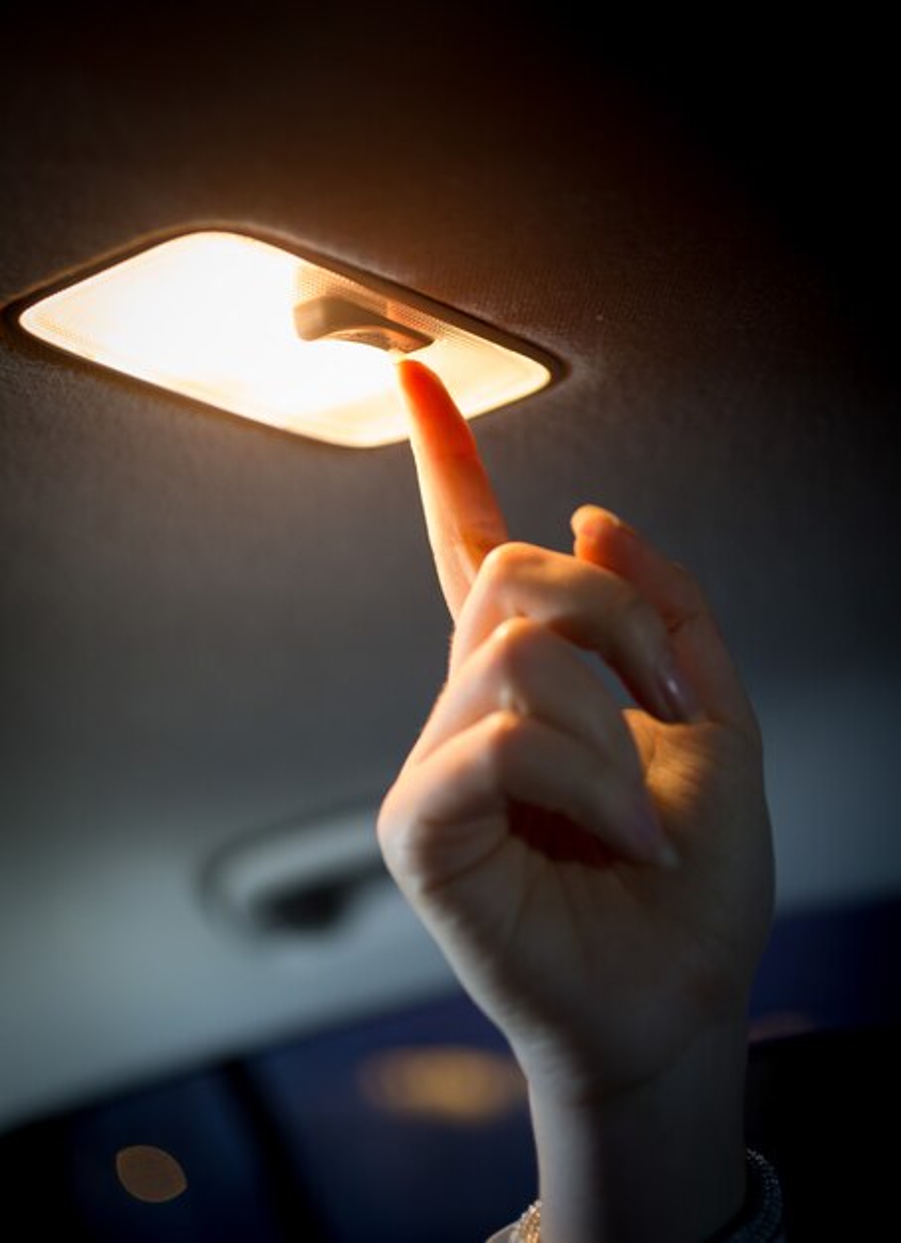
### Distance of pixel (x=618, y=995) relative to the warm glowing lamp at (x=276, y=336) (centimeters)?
around 17.4 cm

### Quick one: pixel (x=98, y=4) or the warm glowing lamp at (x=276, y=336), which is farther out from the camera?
the warm glowing lamp at (x=276, y=336)

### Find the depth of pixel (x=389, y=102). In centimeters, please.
around 34.1 cm

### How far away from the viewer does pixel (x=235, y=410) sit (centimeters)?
around 46.1 cm

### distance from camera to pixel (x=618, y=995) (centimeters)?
around 43.8 cm

